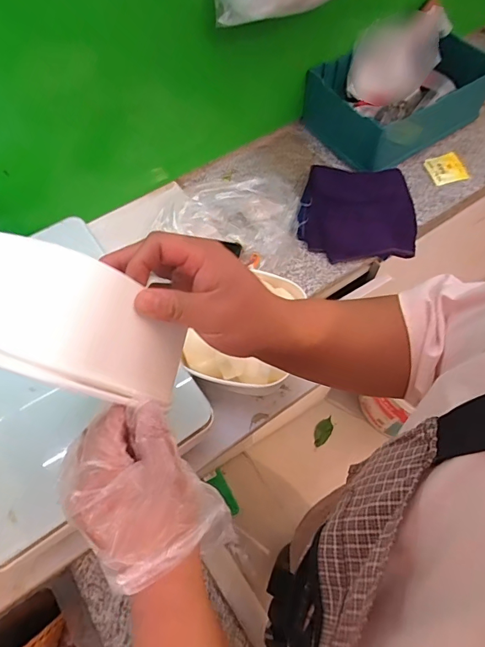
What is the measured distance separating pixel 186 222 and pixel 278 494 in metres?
0.992

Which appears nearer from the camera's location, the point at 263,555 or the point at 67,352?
the point at 67,352

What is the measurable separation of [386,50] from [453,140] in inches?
8.24

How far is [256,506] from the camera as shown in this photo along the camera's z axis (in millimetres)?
1342

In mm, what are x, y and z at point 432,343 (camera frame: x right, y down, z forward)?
(157, 16, 350)

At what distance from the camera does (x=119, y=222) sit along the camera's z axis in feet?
2.436

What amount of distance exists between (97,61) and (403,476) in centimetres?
108.1

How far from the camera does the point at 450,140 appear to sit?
799mm

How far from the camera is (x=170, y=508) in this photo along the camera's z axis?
0.807 feet

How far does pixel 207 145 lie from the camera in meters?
1.272

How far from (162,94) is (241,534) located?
126.3cm

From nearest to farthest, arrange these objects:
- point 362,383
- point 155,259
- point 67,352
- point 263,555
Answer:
point 67,352, point 155,259, point 362,383, point 263,555

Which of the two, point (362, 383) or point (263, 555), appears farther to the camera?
point (263, 555)

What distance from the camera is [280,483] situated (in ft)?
4.519

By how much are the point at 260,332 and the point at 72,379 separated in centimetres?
12.4

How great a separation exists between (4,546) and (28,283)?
0.301 metres

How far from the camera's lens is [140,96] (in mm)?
1080

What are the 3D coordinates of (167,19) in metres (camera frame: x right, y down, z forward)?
(-0.146, -0.594, 0.825)

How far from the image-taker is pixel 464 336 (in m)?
0.330

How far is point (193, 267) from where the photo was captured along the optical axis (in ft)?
0.904

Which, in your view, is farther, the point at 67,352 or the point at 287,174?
the point at 287,174

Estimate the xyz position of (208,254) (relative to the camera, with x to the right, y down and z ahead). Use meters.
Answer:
(-0.022, -0.045, 0.274)

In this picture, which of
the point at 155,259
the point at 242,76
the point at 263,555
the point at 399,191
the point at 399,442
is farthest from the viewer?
the point at 263,555
